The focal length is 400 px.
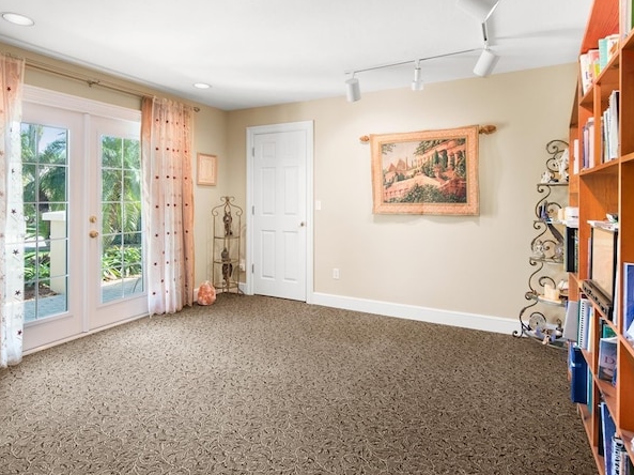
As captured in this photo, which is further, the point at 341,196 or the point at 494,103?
the point at 341,196

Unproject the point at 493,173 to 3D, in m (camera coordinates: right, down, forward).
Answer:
(1.66, -0.60, 3.74)

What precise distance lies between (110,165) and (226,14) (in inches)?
80.7

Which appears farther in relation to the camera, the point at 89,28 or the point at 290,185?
the point at 290,185

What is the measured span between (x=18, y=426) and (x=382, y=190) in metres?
3.47

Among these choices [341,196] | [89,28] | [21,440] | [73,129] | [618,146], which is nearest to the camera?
[618,146]

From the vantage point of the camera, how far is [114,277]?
394 cm

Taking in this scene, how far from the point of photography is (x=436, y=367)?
294 centimetres

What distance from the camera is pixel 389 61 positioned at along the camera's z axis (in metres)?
3.40

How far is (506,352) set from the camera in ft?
10.6

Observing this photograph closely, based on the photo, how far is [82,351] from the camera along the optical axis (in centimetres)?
323

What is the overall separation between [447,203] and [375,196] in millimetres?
759

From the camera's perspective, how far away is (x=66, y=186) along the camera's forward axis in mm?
3454

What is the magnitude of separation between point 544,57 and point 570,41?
0.33 meters

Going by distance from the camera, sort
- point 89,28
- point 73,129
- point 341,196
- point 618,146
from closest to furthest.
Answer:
point 618,146 → point 89,28 → point 73,129 → point 341,196

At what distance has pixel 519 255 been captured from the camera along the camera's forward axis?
12.1 feet

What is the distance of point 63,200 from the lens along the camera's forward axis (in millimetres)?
3437

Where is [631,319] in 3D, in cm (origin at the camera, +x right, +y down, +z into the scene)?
(102, 26, 129)

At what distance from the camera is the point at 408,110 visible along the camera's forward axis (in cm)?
411

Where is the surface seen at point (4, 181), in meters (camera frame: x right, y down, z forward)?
(-2.24, -0.40, 2.87)

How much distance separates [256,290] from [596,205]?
392 centimetres

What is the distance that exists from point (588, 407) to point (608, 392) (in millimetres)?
646

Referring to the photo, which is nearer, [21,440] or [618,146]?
[618,146]
